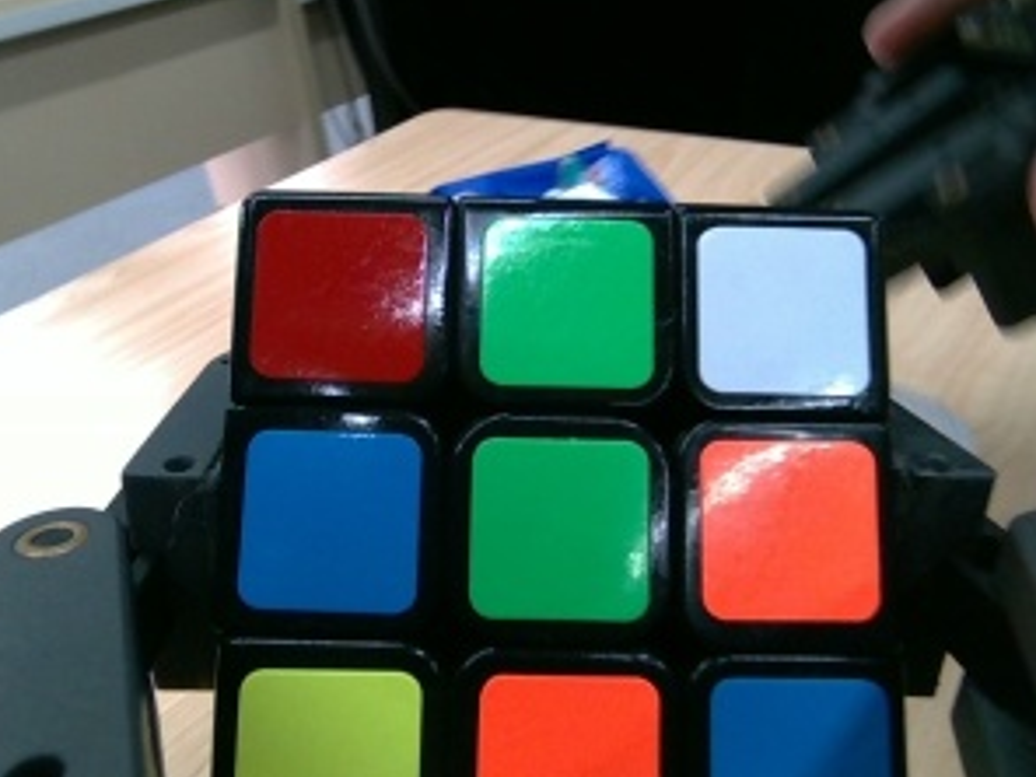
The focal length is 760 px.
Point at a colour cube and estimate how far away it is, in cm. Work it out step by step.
Location: (554, 572)
Endpoints: (222, 496), (883, 496)
Apparent size = 883 − 222 = 661 px
Physical size ≈ 6.2 cm
Depth = focal length × physical size ÷ apparent size = 760 × 6.2 ÷ 661 = 7.1 cm
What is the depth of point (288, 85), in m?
1.88
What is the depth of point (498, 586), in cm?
7.1
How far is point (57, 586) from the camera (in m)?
0.07
